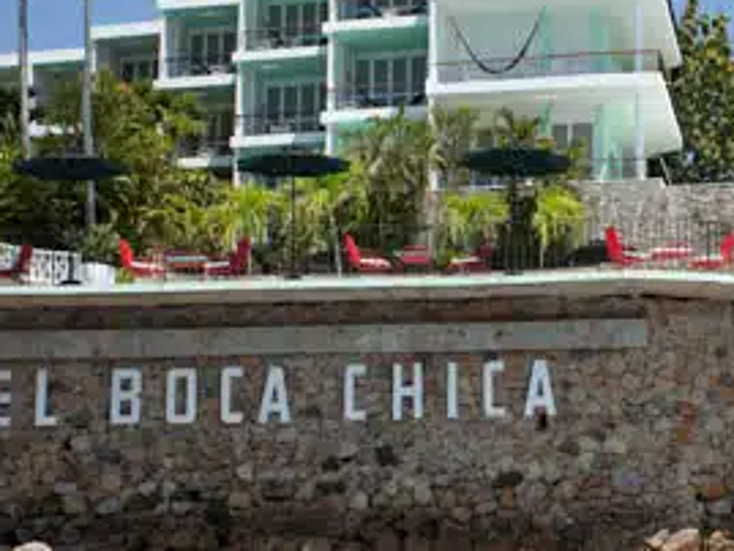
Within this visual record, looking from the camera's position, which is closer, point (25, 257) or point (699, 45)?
point (25, 257)

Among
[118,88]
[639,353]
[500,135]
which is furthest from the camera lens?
[118,88]

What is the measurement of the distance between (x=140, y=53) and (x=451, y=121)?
23567mm

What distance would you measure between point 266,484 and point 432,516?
7.66 ft

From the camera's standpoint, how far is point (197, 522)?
2218cm

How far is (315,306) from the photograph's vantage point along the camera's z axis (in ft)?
72.9

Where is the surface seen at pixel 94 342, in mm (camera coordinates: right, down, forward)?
(-3742, 916, 22755)

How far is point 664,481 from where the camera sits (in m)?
21.0

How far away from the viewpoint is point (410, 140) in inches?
1290

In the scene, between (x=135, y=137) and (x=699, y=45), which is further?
(x=699, y=45)

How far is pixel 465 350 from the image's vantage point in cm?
2177

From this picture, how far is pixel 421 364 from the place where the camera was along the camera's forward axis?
2188 cm

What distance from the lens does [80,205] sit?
3490 centimetres

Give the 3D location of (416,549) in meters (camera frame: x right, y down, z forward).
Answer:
(0.67, 3.64, 21.39)

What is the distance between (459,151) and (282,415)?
12636mm

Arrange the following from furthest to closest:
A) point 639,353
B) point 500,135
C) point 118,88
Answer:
1. point 118,88
2. point 500,135
3. point 639,353

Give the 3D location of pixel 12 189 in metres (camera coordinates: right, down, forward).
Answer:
(-7.48, -1.85, 35.03)

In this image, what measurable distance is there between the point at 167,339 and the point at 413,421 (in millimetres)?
3612

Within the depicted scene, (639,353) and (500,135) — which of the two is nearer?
(639,353)

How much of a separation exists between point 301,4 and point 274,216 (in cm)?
1966

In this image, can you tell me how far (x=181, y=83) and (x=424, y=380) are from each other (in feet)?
101

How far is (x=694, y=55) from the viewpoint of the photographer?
45.5m

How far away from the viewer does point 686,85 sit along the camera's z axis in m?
45.2
